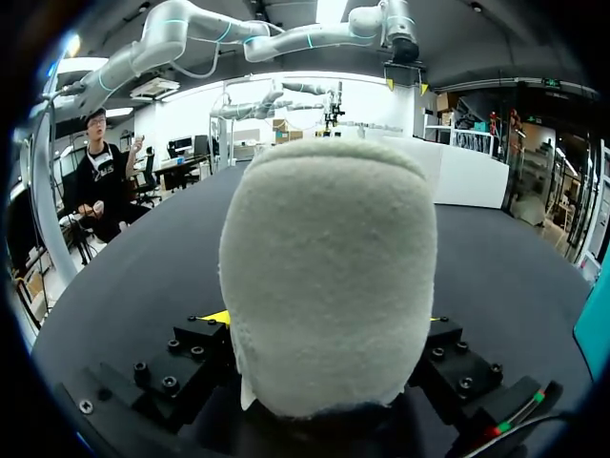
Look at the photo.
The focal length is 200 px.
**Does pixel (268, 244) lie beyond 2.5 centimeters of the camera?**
yep

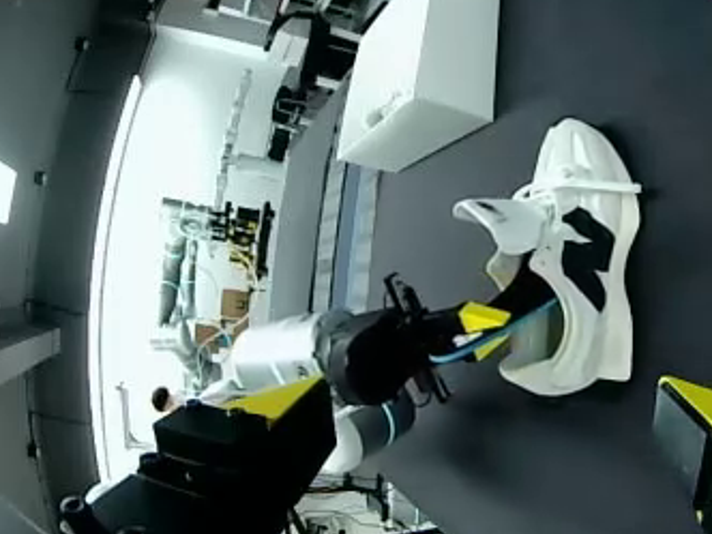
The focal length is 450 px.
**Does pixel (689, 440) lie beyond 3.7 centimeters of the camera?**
yep

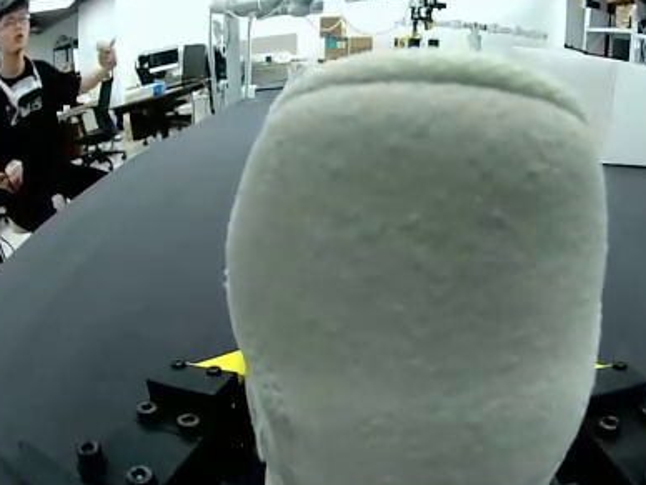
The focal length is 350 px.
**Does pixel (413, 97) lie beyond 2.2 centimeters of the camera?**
yep

